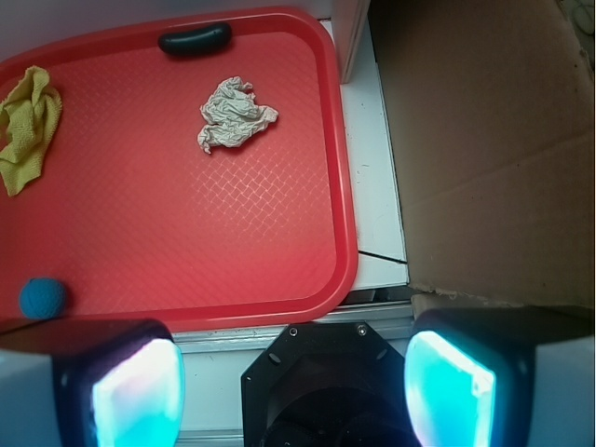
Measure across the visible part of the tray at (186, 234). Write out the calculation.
Physical span ≈ 30.7 cm
Opposite edges: (158, 21), (182, 331)
Span in the image = √((182 − 158)² + (331 − 21)²) = 311 px
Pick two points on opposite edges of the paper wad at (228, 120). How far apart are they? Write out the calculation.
Physical span ≈ 7.0 cm
Opposite edges: (201, 147), (254, 96)
Span in the image = √((254 − 201)² + (147 − 96)²) = 74 px
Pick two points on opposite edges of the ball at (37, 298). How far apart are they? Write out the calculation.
Physical span ≈ 4.2 cm
Opposite edges: (19, 298), (66, 298)
Span in the image = 66 − 19 = 47 px
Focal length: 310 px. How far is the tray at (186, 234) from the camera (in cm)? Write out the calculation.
Distance = focal length × physical span / span in the image = 310 × 30.7 / 311 = 30.6 cm
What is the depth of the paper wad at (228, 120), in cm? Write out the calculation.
Distance = focal length × physical span / span in the image = 310 × 7.0 / 74 = 29.3 cm
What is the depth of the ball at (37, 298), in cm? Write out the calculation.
Distance = focal length × physical span / span in the image = 310 × 4.2 / 47 = 27.7 cm
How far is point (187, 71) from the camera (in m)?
0.304
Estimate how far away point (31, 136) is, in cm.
28.7
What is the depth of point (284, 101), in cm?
30.0
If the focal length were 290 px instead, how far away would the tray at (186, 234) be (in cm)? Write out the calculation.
Distance = focal length × physical span / span in the image = 290 × 30.7 / 311 = 28.6 cm
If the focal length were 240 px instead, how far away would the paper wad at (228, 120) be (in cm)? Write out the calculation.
Distance = focal length × physical span / span in the image = 240 × 7.0 / 74 = 22.7 cm
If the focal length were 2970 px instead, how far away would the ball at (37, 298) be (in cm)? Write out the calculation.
Distance = focal length × physical span / span in the image = 2970 × 4.2 / 47 = 265.4 cm
